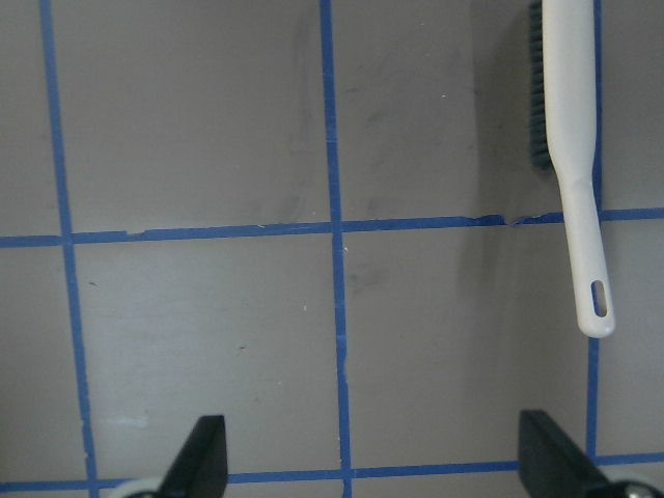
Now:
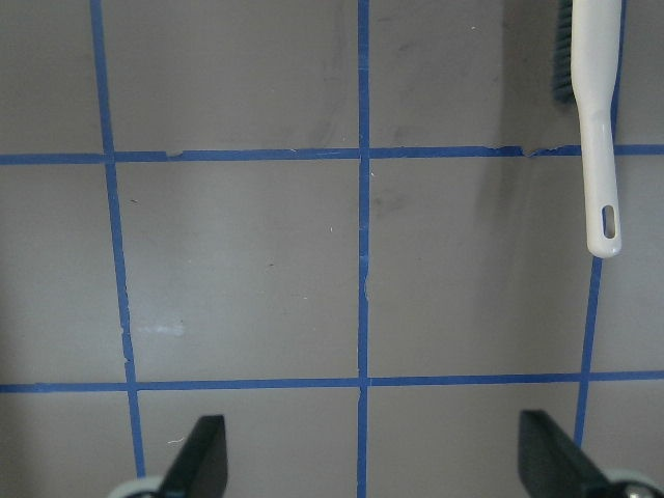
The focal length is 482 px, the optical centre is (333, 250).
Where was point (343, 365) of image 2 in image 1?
[324, 456]
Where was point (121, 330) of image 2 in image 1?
[82, 422]
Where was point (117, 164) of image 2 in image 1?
[75, 246]
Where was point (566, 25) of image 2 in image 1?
[540, 91]
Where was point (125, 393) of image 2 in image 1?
[85, 492]
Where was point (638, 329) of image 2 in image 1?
[644, 406]
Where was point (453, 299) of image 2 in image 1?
[440, 379]
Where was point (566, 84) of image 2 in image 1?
[544, 151]
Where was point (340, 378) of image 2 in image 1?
[322, 470]
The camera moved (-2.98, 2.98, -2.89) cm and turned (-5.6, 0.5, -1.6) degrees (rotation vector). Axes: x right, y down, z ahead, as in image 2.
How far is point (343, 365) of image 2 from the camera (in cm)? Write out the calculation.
In image 1: (324, 456)
Lens distortion: small
Without the rotation = (324, 456) rotated by (5.6, -0.5, 1.6) degrees = (315, 402)
Disparity in y = 402 − 365 = 37 px
Pixels from centre = 402 − 250 = 152 px
Depth = (focal length × move down − pixels from centre × move ahead) ÷ disparity = (482 × 2.98 − 152 × (-2.89)) ÷ 37 = (1436.36 − (-439.28)) ÷ 37 = 1875.64 ÷ 37 = 50.7 cm
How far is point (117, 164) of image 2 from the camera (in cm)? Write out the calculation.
In image 1: (75, 246)
Lens distortion: small
Without the rotation = (75, 246) rotated by (5.6, -0.5, 1.6) degrees = (69, 191)
Disparity in x = 69 − 117 = -48 px
Pixels from centre = 69 − 333 = -264 px
Depth = (focal length × move right − pixels from centre × move ahead) ÷ disparity = (482 × (-2.98) − (-264) × (-2.89)) ÷ (-48) = (-1436.36 − 762.96) ÷ (-48) = -2199.32 ÷ (-48) = 45.8 cm
